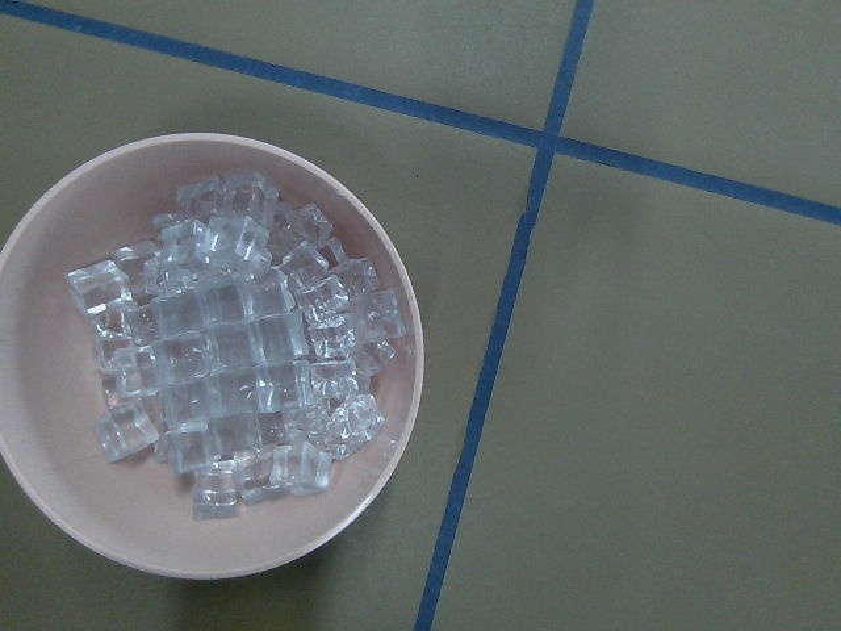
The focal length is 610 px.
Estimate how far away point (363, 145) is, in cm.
36.5
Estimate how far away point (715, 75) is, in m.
0.362
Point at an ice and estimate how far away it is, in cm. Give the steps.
Pixel: (100, 283)
Endpoints: (91, 266), (107, 303)
Size in the image = sqrt((107 - 91)^2 + (303 - 266)^2) = 40 px
True size: about 2.1 cm
Depth = focal length * true size / size in the image = 610 * 2.1 / 40 = 32.0 cm
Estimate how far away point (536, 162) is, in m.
0.365
